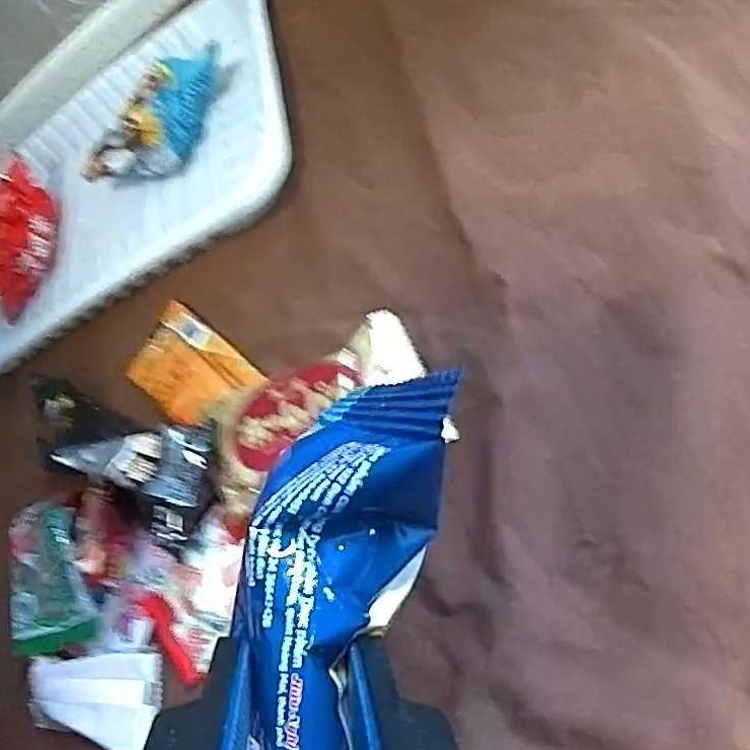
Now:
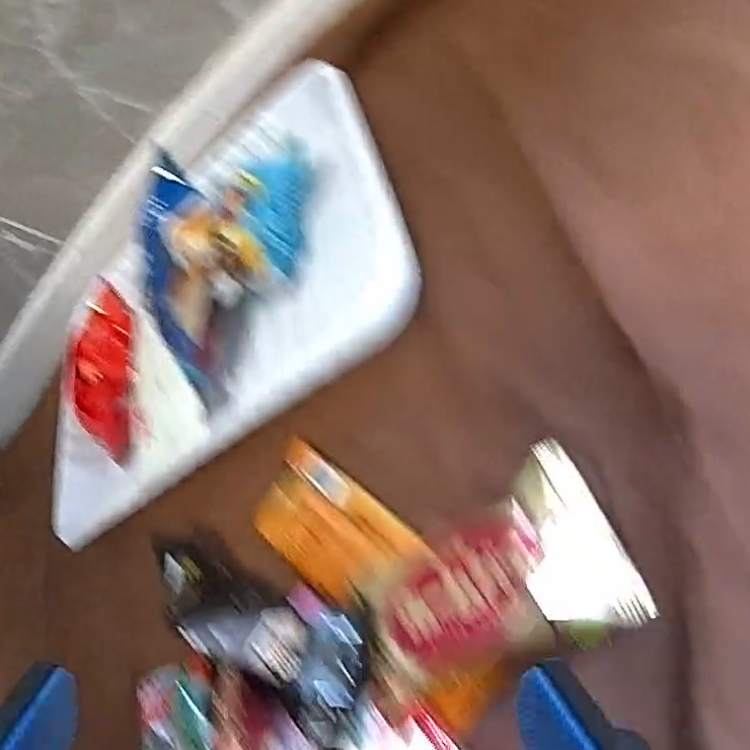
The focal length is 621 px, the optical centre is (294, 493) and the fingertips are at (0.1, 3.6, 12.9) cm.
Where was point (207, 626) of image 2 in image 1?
[77, 451]
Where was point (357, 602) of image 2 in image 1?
[207, 427]
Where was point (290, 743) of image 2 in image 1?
[142, 557]
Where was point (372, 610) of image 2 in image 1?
[218, 432]
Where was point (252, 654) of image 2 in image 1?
[115, 470]
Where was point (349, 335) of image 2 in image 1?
[225, 211]
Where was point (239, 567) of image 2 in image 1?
[110, 406]
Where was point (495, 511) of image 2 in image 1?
[330, 360]
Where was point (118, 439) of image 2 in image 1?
[10, 295]
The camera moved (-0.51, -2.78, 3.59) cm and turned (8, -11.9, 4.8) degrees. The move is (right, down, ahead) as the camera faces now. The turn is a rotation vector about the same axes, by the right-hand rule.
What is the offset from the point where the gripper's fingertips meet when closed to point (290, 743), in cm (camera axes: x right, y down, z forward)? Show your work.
Match in image 1: (142, 557)
Lens distortion: too large to triangulate
Estimated depth ~ 22.4 cm
Right of the camera ~ -0.2 cm
Down from the camera ~ 9.6 cm
From the fingertips = (right, down, depth) - fingertips = (-0.2, 9.6, 22.4) - (0.1, 3.6, 12.9) = (-0.3, 6.0, 9.5) cm
Between the fingers? no
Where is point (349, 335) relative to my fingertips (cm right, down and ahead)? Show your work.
Match in image 1: (225, 211)
Lens distortion: too large to triangulate
Estimated depth ~ 21.9 cm
Right of the camera = (x - centre x) * depth / focal length = (349 - 294) * 21.9 / 621 = 1.9 cm
Down from the camera = (y - centre y) * depth / focal length = (335 - 493) * 21.9 / 621 = -5.6 cm
From the fingertips = (right, down, depth) - fingertips = (1.9, -5.6, 21.9) - (0.1, 3.6, 12.9) = (1.8, -9.2, 9.0) cm
Between the fingers? no
